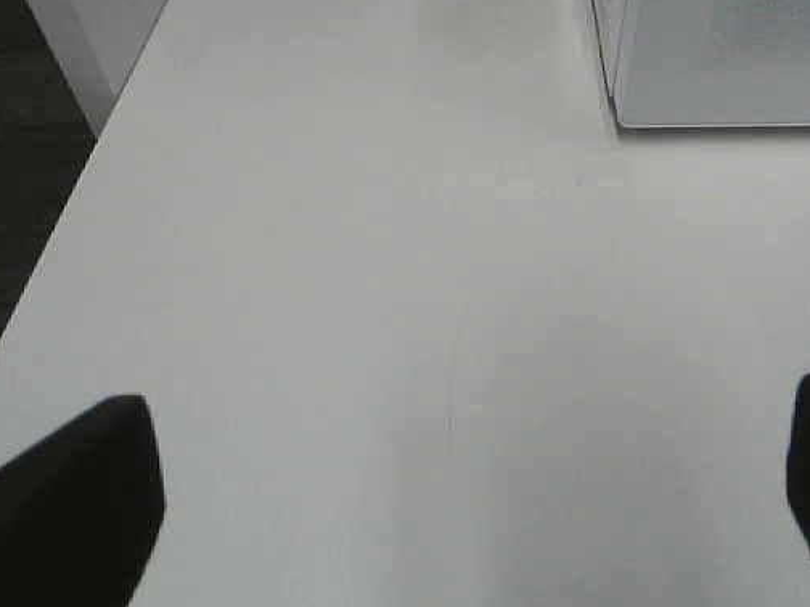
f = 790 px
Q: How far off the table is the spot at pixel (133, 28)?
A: 1.5 cm
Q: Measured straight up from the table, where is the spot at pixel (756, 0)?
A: 11.0 cm
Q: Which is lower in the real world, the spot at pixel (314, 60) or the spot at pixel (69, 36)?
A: the spot at pixel (314, 60)
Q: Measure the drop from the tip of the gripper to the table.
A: 24.5 cm
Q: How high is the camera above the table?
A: 35.5 cm
